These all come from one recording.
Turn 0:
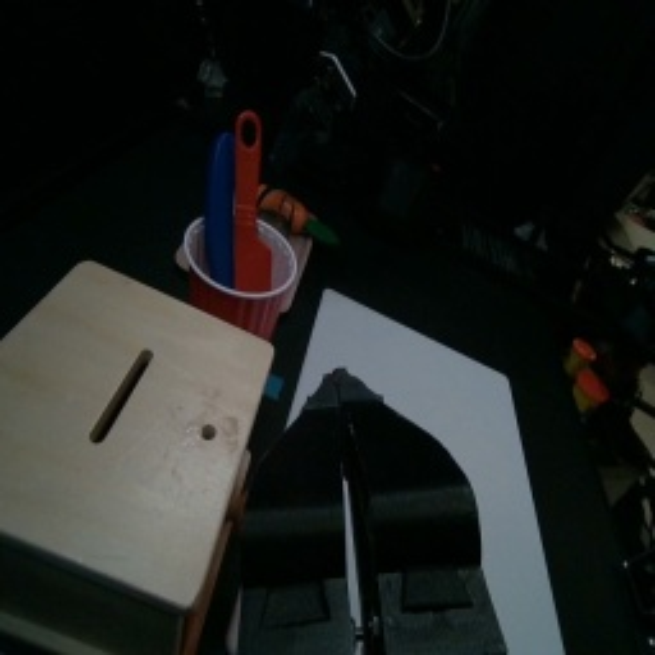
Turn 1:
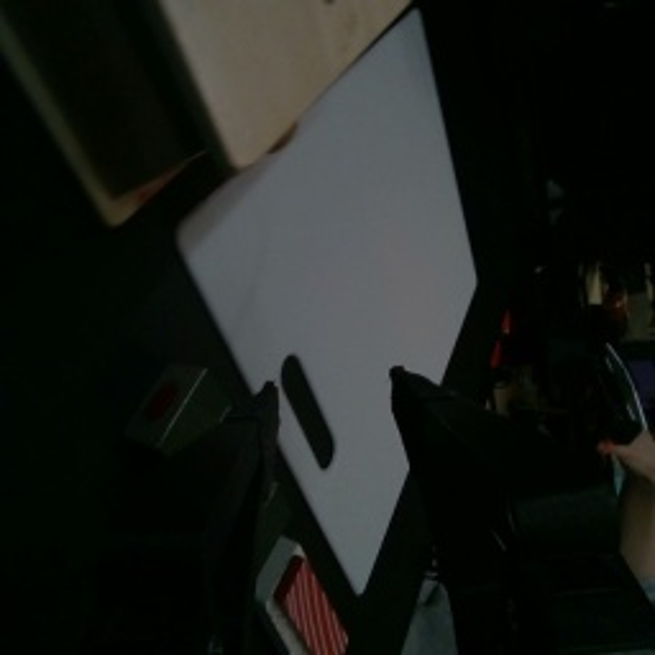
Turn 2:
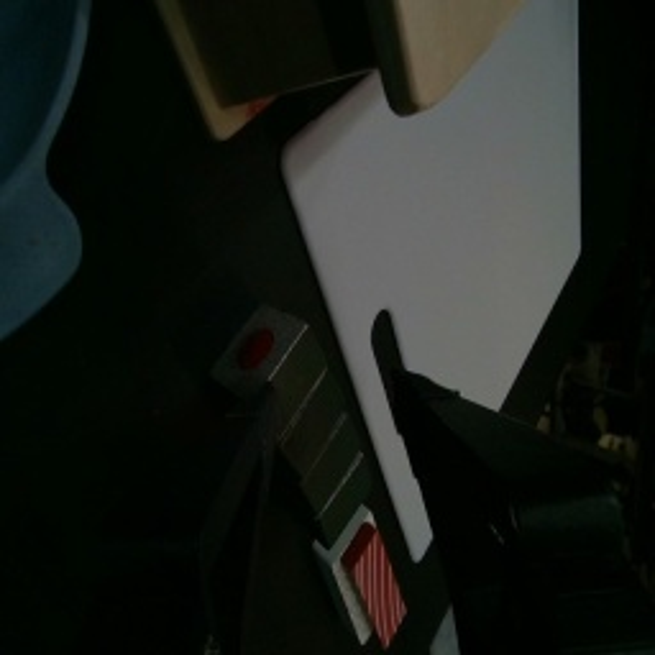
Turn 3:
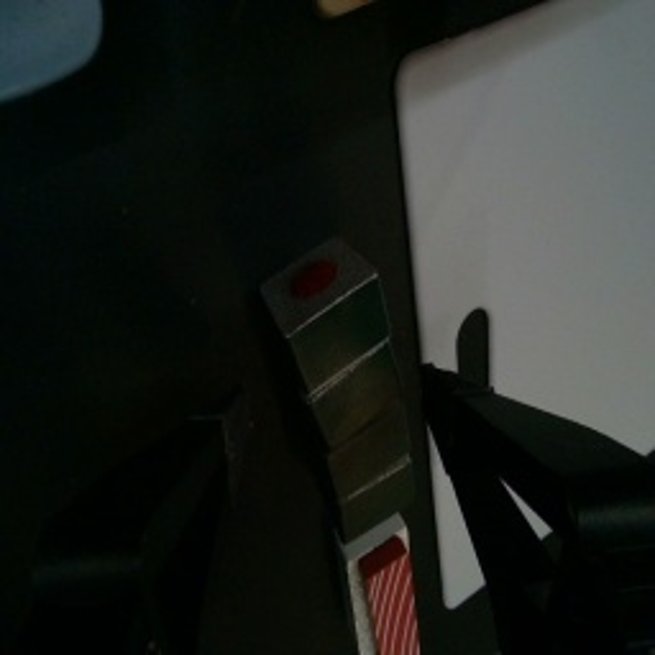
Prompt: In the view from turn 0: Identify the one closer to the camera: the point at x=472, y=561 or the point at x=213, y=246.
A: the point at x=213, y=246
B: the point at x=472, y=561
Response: B

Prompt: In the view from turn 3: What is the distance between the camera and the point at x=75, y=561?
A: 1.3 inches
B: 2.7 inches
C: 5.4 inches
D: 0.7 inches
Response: B

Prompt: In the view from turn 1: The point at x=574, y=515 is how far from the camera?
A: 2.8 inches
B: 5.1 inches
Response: A

